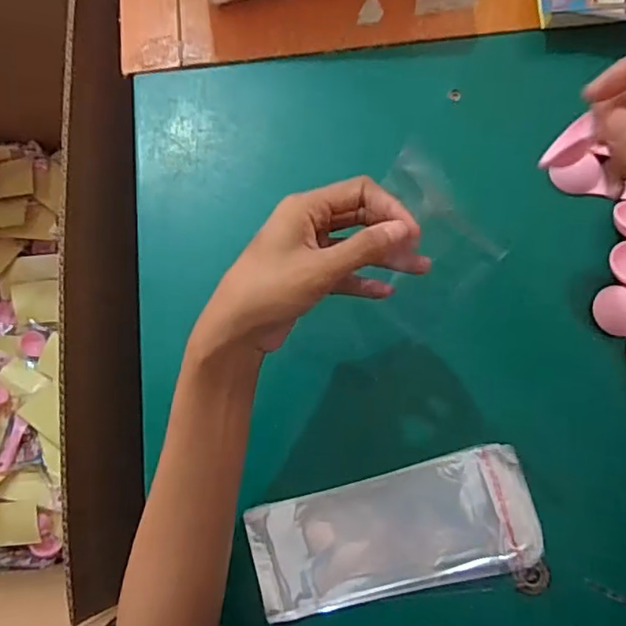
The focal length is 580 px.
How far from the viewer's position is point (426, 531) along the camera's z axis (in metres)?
0.377

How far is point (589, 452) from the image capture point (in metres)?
0.384

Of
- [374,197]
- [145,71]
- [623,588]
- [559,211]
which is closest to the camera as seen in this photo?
[374,197]

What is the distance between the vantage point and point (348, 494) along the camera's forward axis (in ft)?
1.274

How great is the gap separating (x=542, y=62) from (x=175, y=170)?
0.304 m

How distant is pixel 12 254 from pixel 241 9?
1.831ft

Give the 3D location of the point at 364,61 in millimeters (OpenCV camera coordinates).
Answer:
(43, -202, 481)

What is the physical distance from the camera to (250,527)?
0.383m

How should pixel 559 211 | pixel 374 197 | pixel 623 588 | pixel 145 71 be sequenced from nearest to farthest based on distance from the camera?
pixel 374 197
pixel 623 588
pixel 559 211
pixel 145 71

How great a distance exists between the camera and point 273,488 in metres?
0.397

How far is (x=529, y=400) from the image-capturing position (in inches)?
15.73

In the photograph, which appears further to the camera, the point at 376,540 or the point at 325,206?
the point at 376,540

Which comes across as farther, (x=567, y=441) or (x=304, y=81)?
(x=304, y=81)

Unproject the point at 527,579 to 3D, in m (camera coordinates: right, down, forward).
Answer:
(0.142, 0.176, 0.364)

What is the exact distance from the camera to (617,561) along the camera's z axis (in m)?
0.362

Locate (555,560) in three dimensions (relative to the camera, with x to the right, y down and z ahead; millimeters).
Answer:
(162, 165, 368)

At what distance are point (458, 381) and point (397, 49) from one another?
273mm

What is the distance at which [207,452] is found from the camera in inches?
12.40

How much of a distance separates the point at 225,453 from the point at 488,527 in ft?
0.602

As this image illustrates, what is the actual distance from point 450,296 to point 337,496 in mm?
172

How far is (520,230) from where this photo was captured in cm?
44.9

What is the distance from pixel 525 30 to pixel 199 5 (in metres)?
0.267
